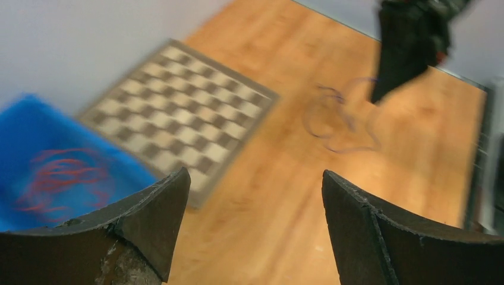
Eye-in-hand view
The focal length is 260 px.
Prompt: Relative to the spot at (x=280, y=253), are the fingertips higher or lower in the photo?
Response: higher

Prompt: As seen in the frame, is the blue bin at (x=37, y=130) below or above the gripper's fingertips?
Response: above

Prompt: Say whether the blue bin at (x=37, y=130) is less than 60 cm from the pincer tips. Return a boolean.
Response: true

